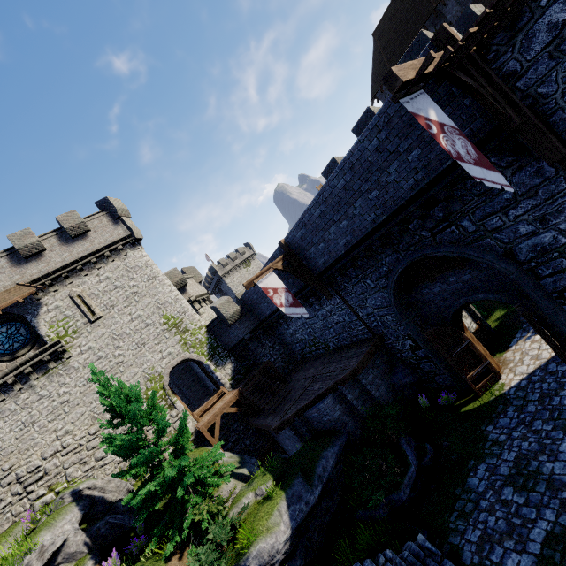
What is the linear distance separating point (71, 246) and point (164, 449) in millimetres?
16327

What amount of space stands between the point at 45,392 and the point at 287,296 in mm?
16215

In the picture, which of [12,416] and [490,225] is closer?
[490,225]

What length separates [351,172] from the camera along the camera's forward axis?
10141 mm

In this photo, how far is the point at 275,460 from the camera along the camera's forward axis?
13.0 m

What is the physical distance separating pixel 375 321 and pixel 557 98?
33.4ft

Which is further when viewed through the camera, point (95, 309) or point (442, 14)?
point (442, 14)

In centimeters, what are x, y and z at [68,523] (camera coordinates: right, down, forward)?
(-875, 983, 1155)

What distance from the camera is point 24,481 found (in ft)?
49.4

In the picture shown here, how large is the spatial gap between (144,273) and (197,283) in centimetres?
789

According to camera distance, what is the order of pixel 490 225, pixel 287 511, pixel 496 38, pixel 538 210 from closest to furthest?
1. pixel 496 38
2. pixel 538 210
3. pixel 490 225
4. pixel 287 511

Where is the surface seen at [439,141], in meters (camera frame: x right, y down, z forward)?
(2.94, -2.66, 5.31)

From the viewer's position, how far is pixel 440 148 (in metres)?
7.88

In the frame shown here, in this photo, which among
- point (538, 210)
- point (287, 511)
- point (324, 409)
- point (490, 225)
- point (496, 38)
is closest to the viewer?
point (496, 38)

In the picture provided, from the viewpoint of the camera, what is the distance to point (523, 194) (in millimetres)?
7617

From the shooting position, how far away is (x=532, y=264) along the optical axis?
8359 millimetres

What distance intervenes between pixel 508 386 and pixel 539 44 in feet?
37.2

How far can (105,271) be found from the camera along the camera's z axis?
20938 millimetres

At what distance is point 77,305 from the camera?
1941 centimetres

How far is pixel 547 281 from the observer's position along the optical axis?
834 centimetres

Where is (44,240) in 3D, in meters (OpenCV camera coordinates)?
(-16.70, -2.94, 19.83)

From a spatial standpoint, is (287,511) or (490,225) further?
(287,511)

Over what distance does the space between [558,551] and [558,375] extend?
20.6ft
